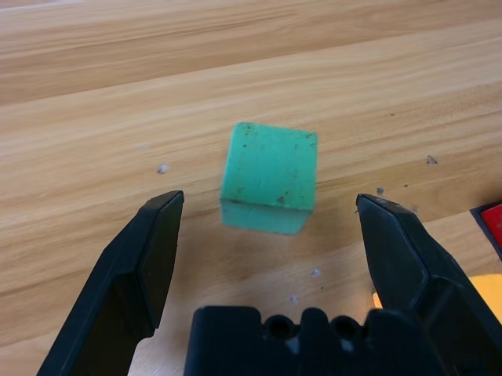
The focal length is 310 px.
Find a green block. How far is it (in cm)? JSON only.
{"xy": [269, 180], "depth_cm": 12.5}
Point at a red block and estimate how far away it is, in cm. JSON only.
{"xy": [492, 215], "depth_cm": 16.2}
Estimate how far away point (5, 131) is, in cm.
17.9
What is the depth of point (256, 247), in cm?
15.8
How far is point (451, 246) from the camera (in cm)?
16.3
